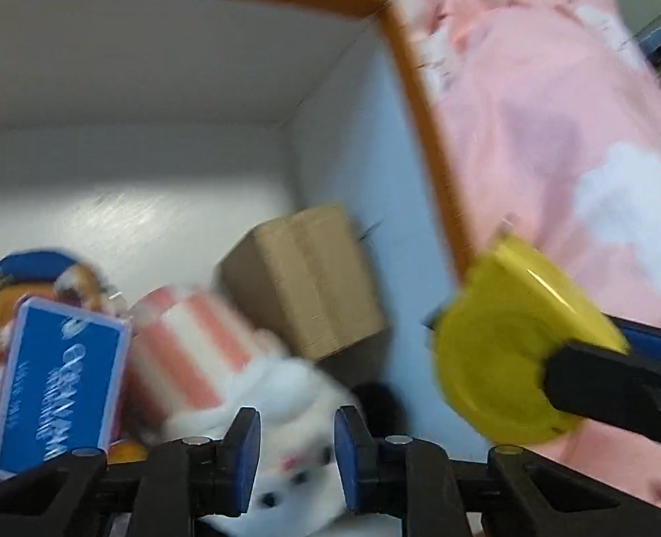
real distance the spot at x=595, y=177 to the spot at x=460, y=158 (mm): 93
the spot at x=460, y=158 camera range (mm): 331
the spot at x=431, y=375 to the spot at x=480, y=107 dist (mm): 240
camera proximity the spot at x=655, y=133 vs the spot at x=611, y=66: spot at x=655, y=133
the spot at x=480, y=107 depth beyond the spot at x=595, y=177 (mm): 69
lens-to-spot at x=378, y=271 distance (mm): 218
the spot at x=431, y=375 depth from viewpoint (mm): 195
